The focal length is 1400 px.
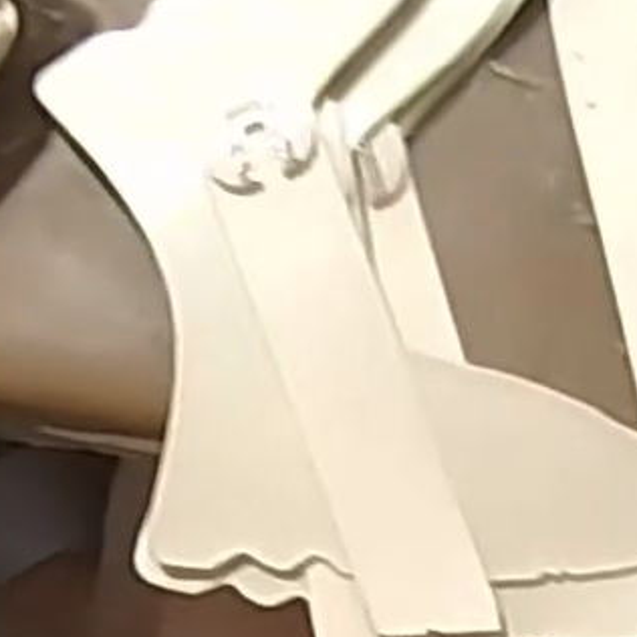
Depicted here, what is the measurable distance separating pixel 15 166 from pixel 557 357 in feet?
0.521

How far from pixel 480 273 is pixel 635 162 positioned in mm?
54

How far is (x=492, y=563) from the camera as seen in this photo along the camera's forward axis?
1.179ft

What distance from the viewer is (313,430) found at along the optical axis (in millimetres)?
362

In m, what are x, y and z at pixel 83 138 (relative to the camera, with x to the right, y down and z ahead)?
(-0.062, -0.048, 0.379)

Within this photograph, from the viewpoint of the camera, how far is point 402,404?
1.195 ft

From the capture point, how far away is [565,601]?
35.7 cm

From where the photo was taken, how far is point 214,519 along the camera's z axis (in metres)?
0.361

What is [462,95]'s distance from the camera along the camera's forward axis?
38.9cm

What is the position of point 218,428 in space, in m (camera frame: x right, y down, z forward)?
(-0.026, 0.028, 0.363)

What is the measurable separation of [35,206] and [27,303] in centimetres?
2.8

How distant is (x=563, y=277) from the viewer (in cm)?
37.8

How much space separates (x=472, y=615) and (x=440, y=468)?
0.039 metres

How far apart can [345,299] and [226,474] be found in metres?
0.055

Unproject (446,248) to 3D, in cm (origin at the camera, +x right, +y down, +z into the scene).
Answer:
(3.5, -1.9, 37.9)

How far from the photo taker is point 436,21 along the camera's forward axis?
1.262ft

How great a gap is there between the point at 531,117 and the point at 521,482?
10.3 cm

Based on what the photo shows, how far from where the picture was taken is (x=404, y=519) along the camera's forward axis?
361 mm
